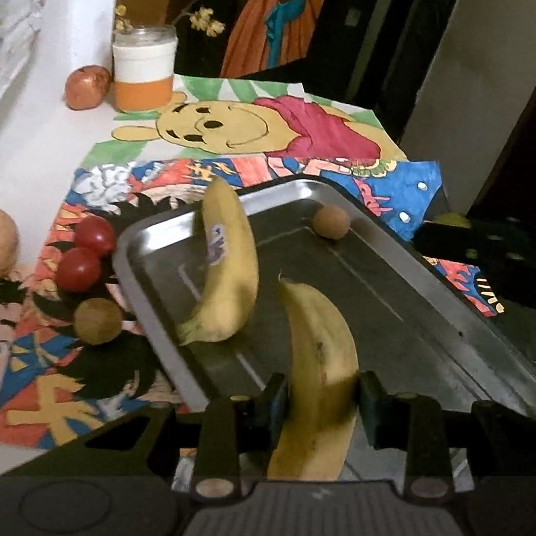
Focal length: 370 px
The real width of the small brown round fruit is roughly 3 cm.
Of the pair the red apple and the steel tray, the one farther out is the red apple.
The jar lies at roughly 34 cm from the camera.
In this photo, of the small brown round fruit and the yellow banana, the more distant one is the small brown round fruit.
